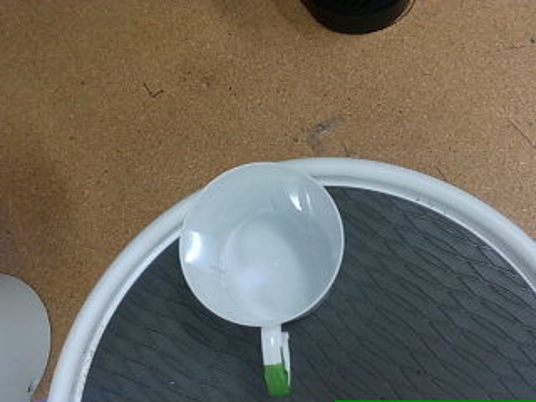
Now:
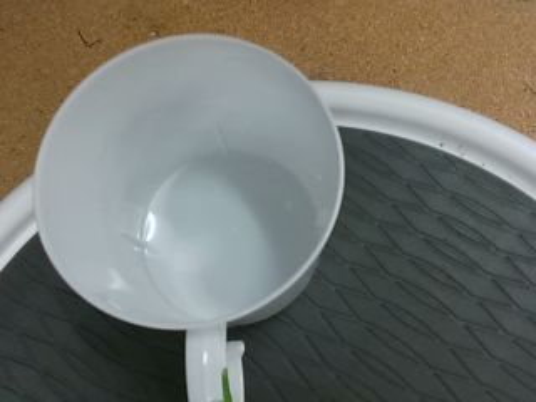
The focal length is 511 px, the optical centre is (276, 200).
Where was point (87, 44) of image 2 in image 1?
[152, 94]
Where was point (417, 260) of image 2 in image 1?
[400, 279]
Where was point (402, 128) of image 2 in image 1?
[390, 189]
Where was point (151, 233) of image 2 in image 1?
[226, 263]
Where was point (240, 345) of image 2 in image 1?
[286, 335]
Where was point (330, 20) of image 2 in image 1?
[348, 70]
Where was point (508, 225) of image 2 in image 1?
[460, 255]
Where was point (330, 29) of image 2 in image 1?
[348, 77]
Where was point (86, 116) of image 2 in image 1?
[200, 207]
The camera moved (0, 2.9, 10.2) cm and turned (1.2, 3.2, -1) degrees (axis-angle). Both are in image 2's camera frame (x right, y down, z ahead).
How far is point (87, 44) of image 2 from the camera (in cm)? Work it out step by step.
In image 1: (152, 94)
Lens distortion: small
Without the rotation = (152, 94) rotated by (-1.2, -3.2, 1) degrees = (124, 101)
Parallax in y = 101 - 44 = 57 px
Pixels from centre = 101 - 200 = -99 px
Depth = (focal length * move down - pixels from centre * move ahead) / parallax = (511 * 2.9 - (-99) * 10.2) / 57 = (1481.9 - (-1009.8)) / 57 = 2491.7 / 57 = 43.7 cm
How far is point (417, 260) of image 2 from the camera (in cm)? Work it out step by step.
In image 1: (400, 279)
Lens distortion: small
Without the rotation = (400, 279) rotated by (-1.2, -3.2, 1) degrees = (369, 291)
Parallax in x = 369 - 417 = -48 px
Pixels from centre = 369 - 276 = 93 px
Depth = (focal length * move right - pixels from centre * move ahead) / parallax = (511 * 0 - 93 * 10.2) / (-48) = (0 - 948.6) / (-48) = -948.6 / (-48) = 19.8 cm
